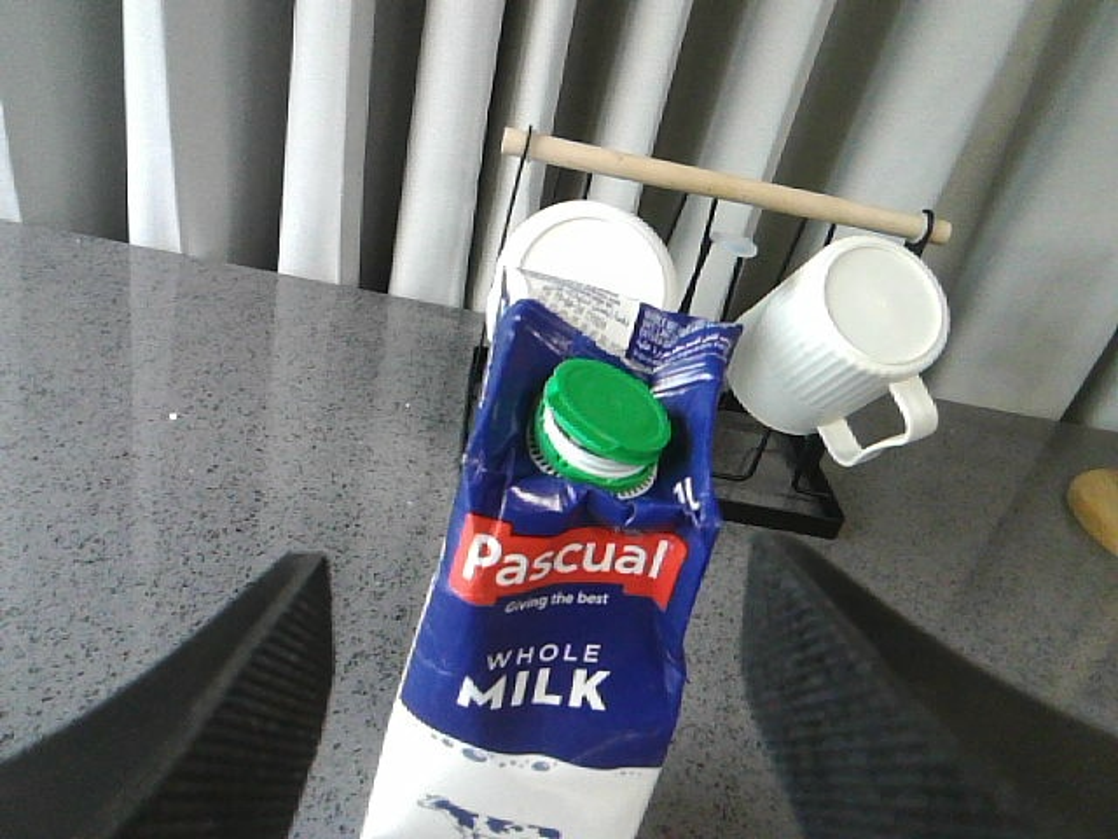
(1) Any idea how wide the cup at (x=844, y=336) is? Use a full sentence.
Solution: To fit around the cup at (x=844, y=336), the fingers should spread 113 mm.
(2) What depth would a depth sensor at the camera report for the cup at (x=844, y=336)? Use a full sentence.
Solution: The z-distance from the camera to the cup at (x=844, y=336) is 410 mm.
